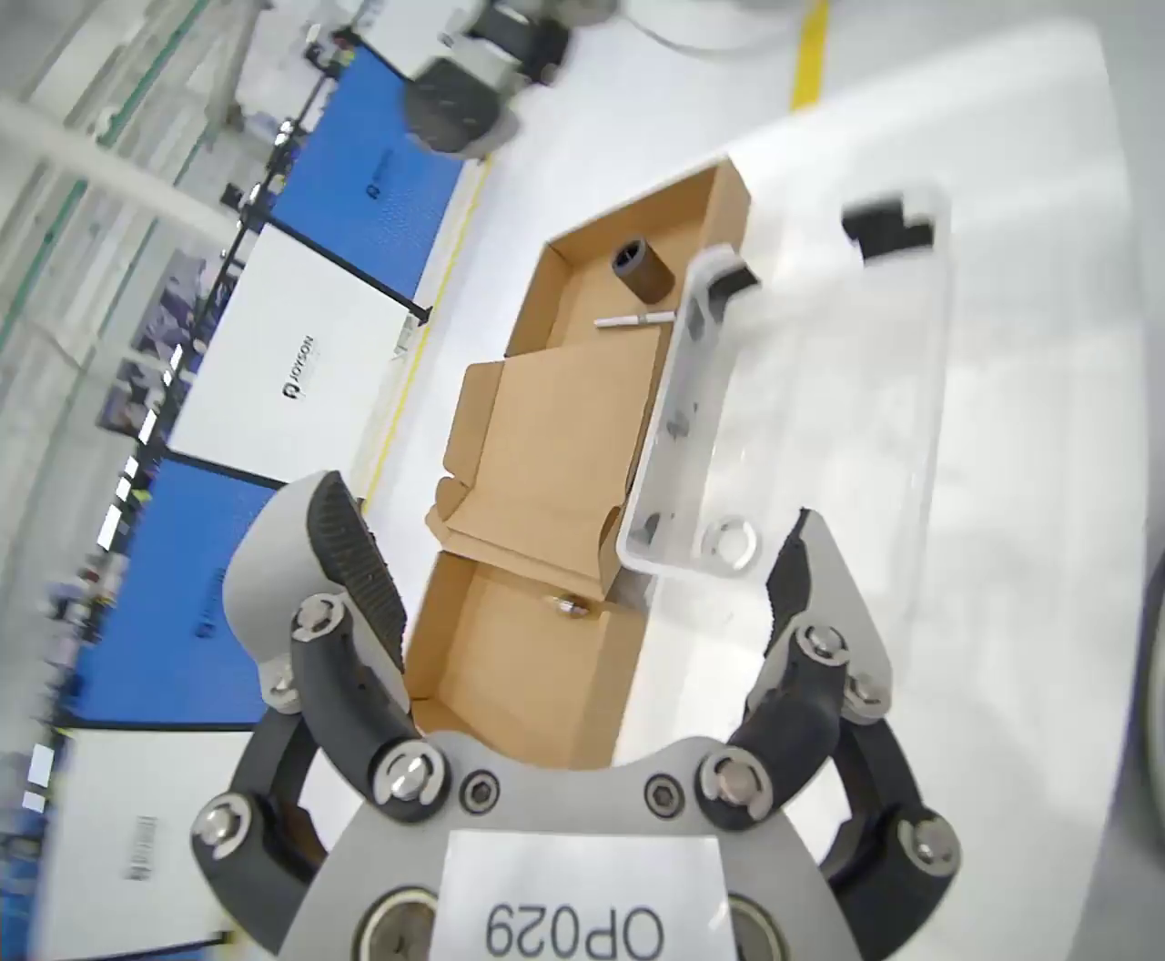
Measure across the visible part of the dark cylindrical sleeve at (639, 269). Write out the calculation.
Actual span: about 8.2 cm
Opposite edges: (621, 247), (664, 298)
Apparent span = sqrt((664 - 621)^2 + (298 - 247)^2) = 67 px
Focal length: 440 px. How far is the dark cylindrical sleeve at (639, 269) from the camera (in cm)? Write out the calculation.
Distance = focal length * actual span / apparent span = 440 * 8.2 / 67 = 53.9 cm
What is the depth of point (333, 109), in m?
2.517
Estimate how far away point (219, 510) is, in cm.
240.8
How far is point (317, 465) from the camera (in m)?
2.764
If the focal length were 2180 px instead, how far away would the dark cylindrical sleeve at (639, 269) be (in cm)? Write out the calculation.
Distance = focal length * actual span / apparent span = 2180 * 8.2 / 67 = 266.8 cm
